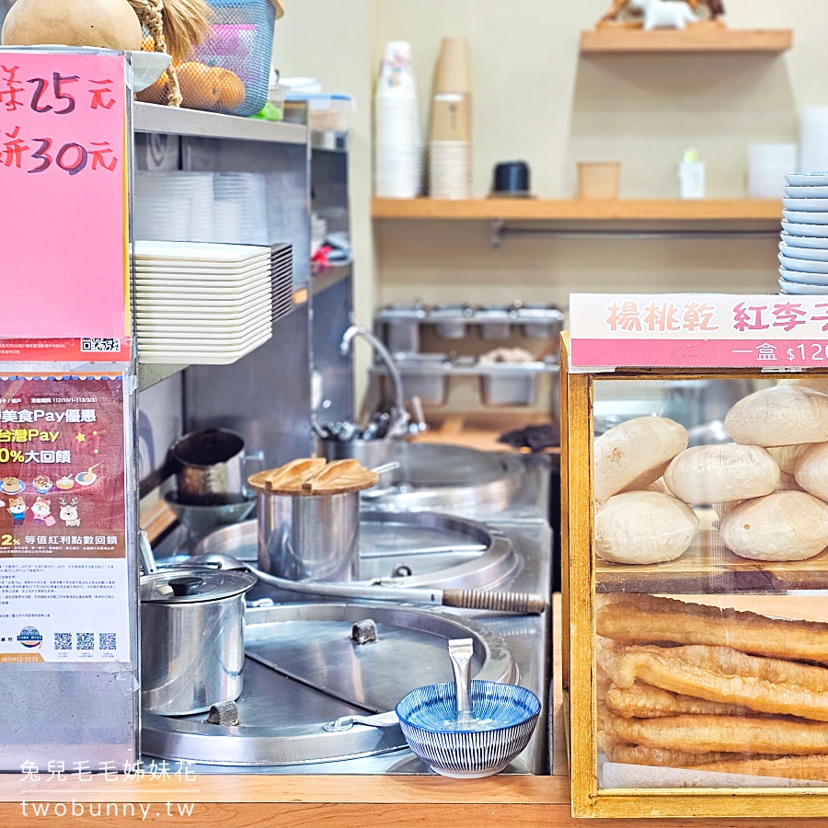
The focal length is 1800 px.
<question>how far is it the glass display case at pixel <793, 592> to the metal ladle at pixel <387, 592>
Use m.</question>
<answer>0.67</answer>
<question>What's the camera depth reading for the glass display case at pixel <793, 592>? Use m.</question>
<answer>1.53</answer>
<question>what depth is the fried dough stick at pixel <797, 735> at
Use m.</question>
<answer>1.52</answer>
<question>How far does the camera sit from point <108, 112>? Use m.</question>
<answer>1.49</answer>
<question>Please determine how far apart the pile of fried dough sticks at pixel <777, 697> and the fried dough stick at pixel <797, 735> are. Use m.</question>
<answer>0.04</answer>
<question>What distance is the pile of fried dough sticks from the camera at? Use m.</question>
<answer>1.52</answer>
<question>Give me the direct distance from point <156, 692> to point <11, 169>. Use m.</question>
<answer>0.51</answer>
